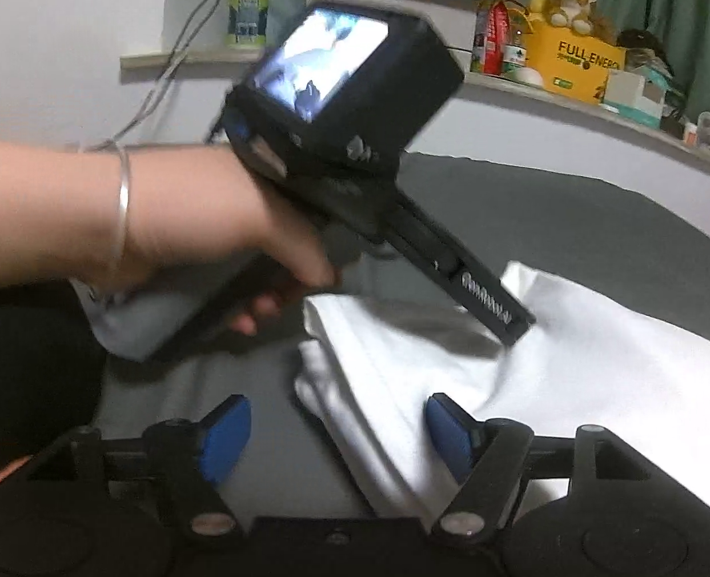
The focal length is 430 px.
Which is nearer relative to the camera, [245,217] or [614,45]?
[245,217]

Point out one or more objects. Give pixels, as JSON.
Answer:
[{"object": "folded white cotton garment", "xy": [530, 387]}]

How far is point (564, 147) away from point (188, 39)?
28.90 inches

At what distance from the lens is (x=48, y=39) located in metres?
0.512

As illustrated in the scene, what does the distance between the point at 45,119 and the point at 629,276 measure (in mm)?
929

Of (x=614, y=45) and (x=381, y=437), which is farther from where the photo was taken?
(x=614, y=45)

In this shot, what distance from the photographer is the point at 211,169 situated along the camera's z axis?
151 mm

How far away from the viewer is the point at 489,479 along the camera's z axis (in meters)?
0.070

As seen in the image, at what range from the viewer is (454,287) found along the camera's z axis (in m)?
0.189

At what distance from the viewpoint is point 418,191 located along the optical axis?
504mm

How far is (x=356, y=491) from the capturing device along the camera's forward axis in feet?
0.506

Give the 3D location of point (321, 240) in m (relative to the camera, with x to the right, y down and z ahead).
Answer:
(-0.014, -0.020, 0.179)

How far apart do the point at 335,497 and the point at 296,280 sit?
98mm

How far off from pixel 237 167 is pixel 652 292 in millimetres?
393

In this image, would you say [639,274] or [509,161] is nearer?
[639,274]

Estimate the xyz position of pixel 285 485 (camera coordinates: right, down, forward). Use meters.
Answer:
(-0.027, 0.078, 0.154)

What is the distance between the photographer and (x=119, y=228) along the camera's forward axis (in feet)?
0.443

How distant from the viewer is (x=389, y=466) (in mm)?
129
